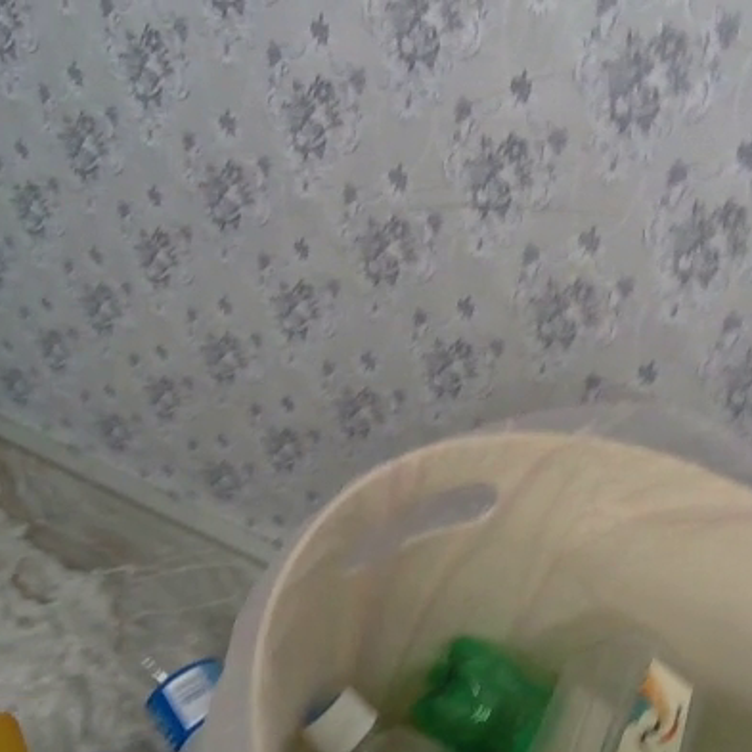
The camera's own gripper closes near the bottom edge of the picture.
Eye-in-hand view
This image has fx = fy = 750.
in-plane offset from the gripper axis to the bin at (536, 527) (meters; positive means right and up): (+0.074, -0.118)
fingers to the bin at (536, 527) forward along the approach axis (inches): 10.0
